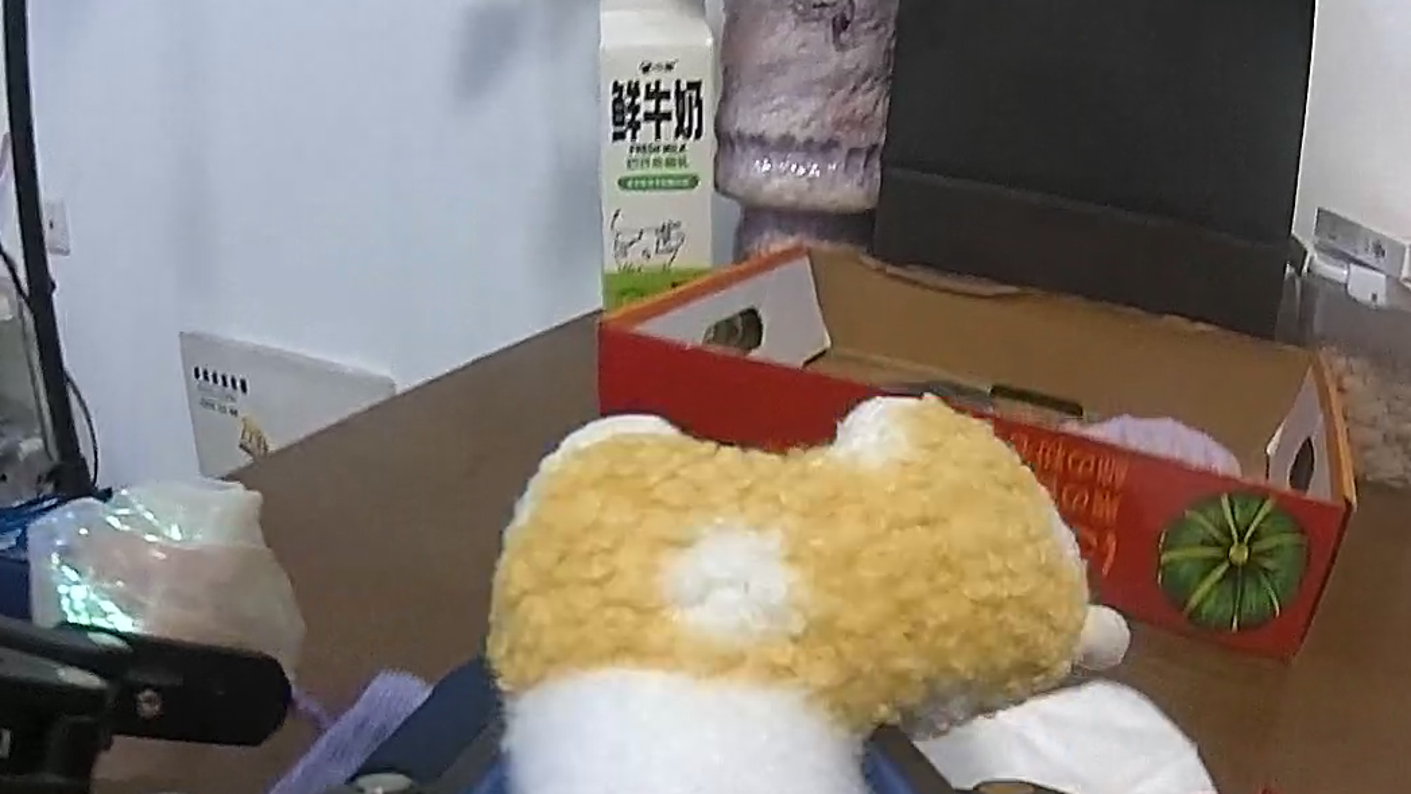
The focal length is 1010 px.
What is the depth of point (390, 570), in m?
0.38
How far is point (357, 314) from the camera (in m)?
1.01
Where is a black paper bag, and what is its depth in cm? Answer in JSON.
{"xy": [1100, 47], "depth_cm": 48.2}
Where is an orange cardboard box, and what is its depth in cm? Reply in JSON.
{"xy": [996, 345], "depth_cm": 56.6}
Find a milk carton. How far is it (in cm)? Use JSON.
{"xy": [659, 47], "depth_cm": 56.5}
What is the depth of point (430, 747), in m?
0.25
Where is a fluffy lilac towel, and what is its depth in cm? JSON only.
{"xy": [352, 728], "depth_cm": 27.7}
